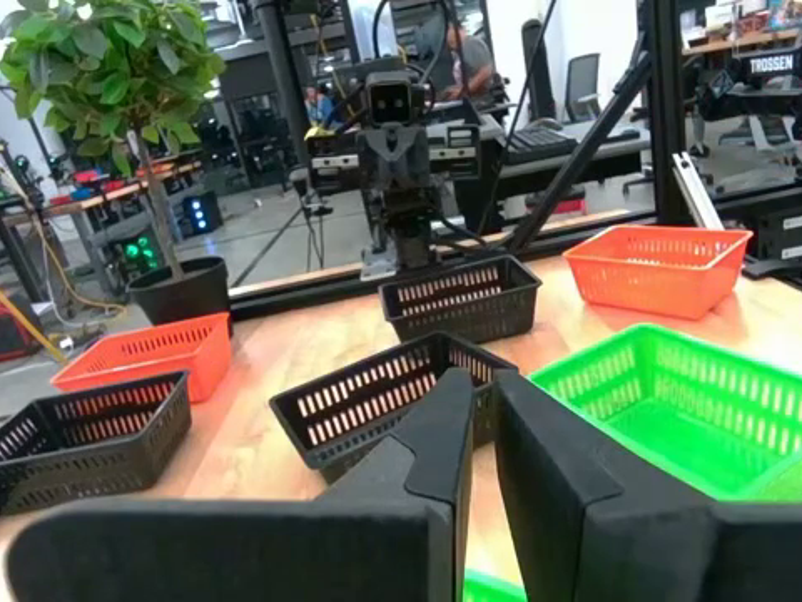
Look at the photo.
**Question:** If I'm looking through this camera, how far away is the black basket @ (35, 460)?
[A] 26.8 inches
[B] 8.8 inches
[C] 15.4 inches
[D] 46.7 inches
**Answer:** [C] 15.4 inches

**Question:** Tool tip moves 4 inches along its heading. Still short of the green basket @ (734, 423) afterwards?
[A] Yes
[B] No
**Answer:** [A] Yes

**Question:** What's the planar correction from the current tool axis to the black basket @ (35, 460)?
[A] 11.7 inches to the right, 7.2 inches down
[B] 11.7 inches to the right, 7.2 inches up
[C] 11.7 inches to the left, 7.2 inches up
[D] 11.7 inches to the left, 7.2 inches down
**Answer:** [D] 11.7 inches to the left, 7.2 inches down

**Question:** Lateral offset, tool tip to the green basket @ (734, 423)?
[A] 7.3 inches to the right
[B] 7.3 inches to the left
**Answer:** [A] 7.3 inches to the right

